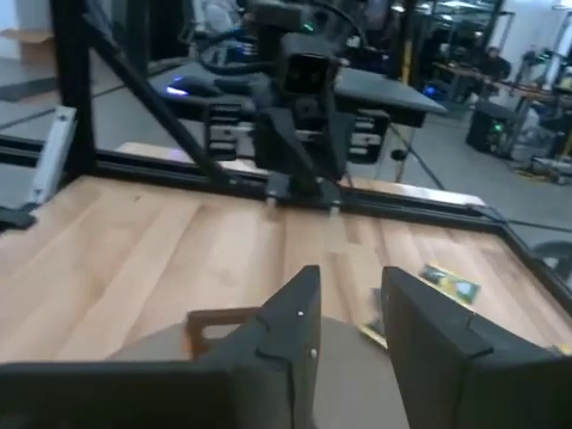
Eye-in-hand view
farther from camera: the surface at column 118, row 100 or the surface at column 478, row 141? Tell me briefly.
The surface at column 478, row 141.
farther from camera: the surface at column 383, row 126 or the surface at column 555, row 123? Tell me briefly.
The surface at column 555, row 123.
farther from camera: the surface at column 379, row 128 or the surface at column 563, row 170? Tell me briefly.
The surface at column 563, row 170.
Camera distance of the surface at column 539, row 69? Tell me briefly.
4.28 m or so.
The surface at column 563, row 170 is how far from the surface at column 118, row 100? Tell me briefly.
Just about 4.52 m.
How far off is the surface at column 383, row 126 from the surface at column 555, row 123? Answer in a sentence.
It's about 4.86 m.
